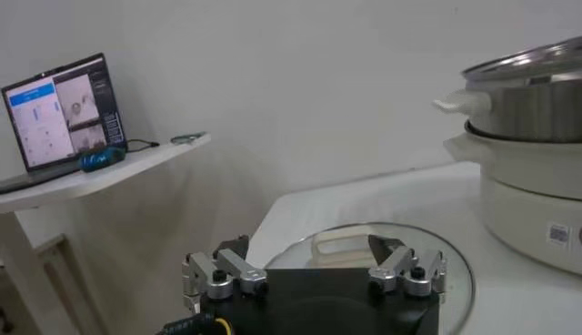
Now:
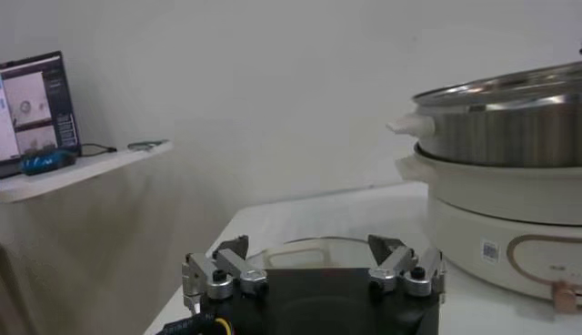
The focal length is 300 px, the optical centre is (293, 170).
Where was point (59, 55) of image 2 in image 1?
[102, 57]
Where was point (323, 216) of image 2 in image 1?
[364, 201]
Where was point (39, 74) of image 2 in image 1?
[85, 76]
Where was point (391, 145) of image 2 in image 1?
[433, 124]
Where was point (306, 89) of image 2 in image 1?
[341, 72]
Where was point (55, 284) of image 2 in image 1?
[112, 271]
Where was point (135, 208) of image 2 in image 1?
[179, 198]
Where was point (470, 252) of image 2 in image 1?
[533, 236]
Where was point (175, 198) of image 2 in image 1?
[215, 188]
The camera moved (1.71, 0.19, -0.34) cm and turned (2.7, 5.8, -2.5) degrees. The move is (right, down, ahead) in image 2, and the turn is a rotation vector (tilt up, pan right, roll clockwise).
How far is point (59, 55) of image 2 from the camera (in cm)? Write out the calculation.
In image 1: (102, 57)
Lens distortion: small
Corrected for the turn = (102, 57) rotated by (-2.7, -5.8, 2.5) degrees = (66, 56)
Shift in x = 66 − 59 = 7 px, too small to triangulate
Estimated depth ≈ 70.3 cm
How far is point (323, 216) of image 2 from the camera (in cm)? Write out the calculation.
In image 1: (364, 201)
Lens distortion: small
Corrected for the turn = (364, 201) rotated by (-2.7, -5.8, 2.5) degrees = (331, 217)
Shift in x = 331 − 323 = 8 px, too small to triangulate
Estimated depth ≈ 62.9 cm
